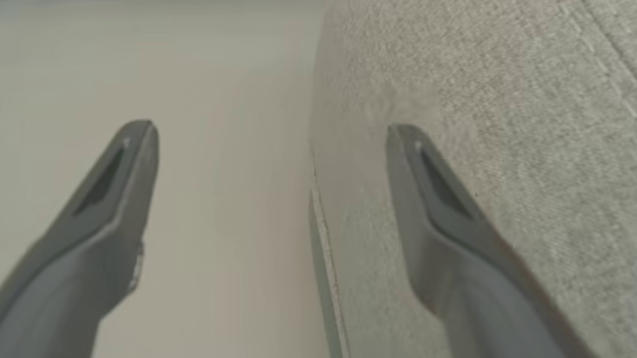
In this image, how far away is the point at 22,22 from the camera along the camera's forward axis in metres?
0.562

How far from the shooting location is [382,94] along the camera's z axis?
8.20 inches

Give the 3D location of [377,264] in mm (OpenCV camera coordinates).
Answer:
(21, 30, 219)

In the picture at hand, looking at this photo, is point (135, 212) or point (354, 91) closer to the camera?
point (135, 212)

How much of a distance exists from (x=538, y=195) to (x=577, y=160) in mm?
12

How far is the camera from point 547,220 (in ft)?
0.467

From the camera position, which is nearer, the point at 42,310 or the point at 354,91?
the point at 42,310

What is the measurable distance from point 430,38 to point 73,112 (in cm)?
41.7

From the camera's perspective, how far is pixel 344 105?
0.814 feet

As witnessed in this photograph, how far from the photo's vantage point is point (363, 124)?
0.732ft

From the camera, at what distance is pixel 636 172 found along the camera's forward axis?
0.130 meters

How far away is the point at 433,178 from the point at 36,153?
47.1cm

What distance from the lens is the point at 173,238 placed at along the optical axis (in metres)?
0.456

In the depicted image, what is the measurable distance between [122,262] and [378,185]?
5.26 inches

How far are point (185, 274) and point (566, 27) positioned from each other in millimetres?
353

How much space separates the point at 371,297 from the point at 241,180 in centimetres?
27.7

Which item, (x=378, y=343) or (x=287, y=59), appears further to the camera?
(x=287, y=59)

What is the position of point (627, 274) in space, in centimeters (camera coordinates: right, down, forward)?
(6.2, 1.9, 12.8)

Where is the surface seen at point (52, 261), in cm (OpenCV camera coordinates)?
(-3.6, 1.1, 7.6)

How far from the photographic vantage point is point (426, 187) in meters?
0.094

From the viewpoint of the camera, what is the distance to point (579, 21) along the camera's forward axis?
148 millimetres

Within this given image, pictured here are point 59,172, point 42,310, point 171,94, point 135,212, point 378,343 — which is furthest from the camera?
point 171,94

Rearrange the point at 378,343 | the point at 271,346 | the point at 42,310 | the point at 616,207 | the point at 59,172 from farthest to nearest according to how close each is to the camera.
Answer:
the point at 59,172 → the point at 271,346 → the point at 378,343 → the point at 616,207 → the point at 42,310
